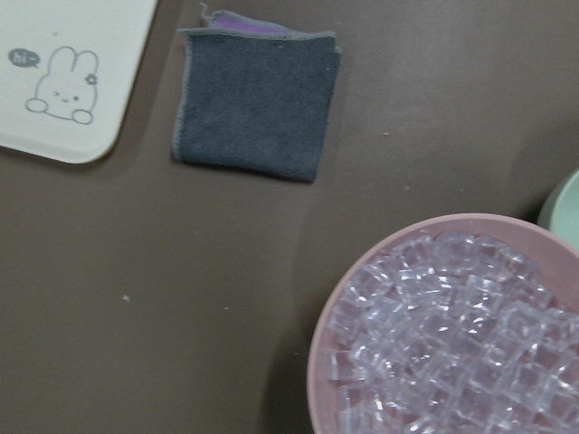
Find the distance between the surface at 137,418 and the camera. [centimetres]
33.8
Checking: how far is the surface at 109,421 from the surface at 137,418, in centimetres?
2.4
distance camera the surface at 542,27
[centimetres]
36.2
